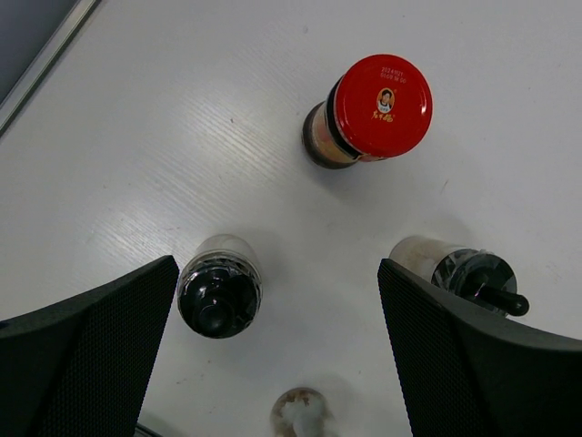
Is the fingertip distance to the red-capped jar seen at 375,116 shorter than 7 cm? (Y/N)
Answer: N
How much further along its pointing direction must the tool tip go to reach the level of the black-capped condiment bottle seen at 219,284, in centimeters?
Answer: 3.3 cm
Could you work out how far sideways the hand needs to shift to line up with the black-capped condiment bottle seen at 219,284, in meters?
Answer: 0.040 m left
